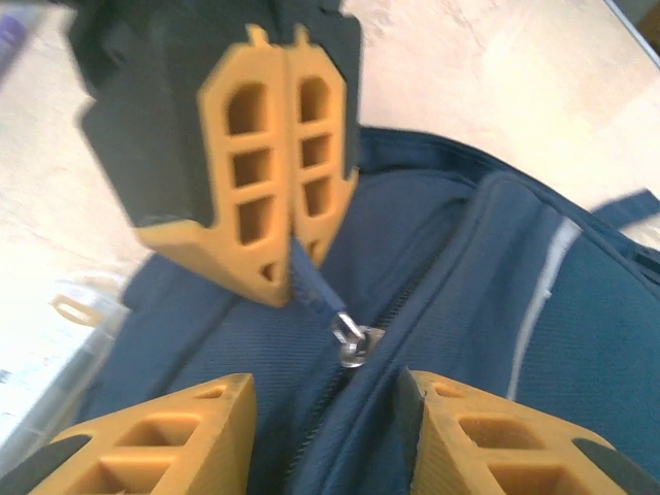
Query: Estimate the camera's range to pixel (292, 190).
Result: 3.7 in
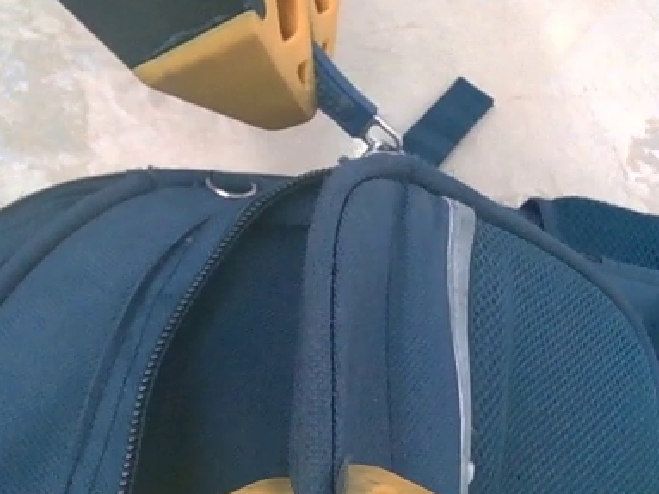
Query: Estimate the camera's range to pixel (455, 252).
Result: 6.0 in
